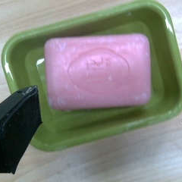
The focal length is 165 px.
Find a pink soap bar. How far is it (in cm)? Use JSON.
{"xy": [98, 70], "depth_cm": 11.1}
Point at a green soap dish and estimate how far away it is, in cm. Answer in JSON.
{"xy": [173, 57], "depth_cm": 12.1}
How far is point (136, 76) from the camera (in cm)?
11.2
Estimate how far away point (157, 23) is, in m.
0.124
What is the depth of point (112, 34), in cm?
14.0
